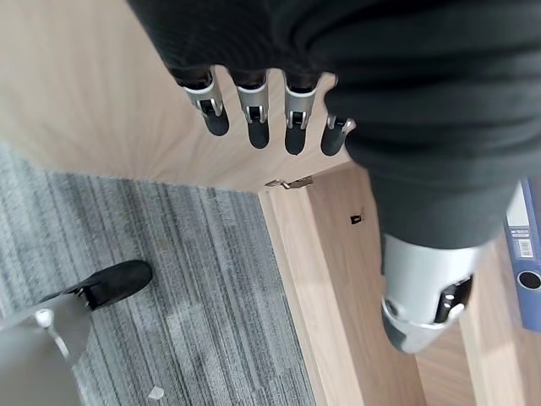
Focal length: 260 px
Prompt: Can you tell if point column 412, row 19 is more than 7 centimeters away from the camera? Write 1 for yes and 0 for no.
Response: 0

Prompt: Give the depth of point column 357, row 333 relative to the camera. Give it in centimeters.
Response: 69.5 centimeters

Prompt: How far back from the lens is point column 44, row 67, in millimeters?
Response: 190 millimeters

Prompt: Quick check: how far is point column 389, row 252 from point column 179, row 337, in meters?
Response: 0.605 meters

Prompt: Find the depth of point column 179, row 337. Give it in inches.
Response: 22.4 inches

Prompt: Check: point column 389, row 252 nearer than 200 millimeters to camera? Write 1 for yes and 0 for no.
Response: 1

